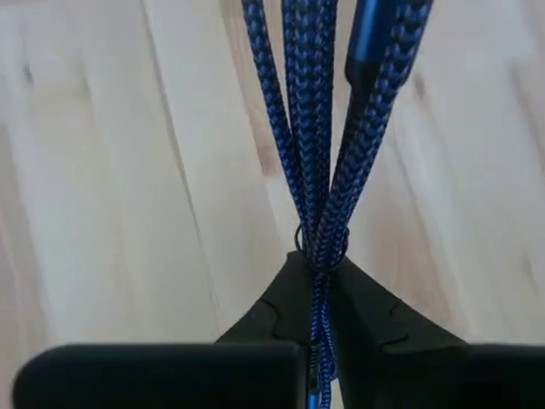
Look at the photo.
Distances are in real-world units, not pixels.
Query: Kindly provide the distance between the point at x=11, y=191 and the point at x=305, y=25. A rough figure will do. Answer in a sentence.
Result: The 3D distance between the point at x=11, y=191 and the point at x=305, y=25 comes to 21 centimetres.
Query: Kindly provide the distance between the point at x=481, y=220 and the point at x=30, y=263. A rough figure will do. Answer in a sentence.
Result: The 3D distance between the point at x=481, y=220 and the point at x=30, y=263 comes to 25 centimetres.
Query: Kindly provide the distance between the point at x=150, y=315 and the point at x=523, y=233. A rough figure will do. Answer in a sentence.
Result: The 3D distance between the point at x=150, y=315 and the point at x=523, y=233 comes to 21 centimetres.
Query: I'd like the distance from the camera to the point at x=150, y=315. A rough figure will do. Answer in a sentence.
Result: From where the picture was taken, the point at x=150, y=315 is about 20 centimetres away.
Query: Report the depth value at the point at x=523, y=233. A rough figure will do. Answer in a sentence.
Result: The depth of the point at x=523, y=233 is 20 centimetres.
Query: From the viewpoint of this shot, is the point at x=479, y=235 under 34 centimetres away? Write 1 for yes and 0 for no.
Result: 1
